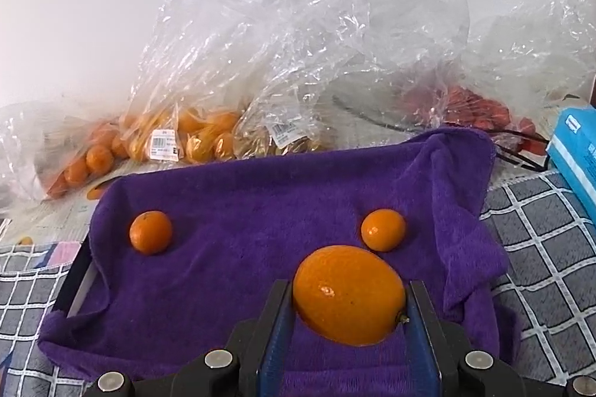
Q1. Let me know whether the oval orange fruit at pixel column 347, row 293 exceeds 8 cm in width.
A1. No.

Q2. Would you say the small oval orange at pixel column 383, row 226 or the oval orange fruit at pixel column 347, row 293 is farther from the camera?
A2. The small oval orange.

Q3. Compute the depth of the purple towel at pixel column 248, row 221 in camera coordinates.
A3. 31.7 cm.

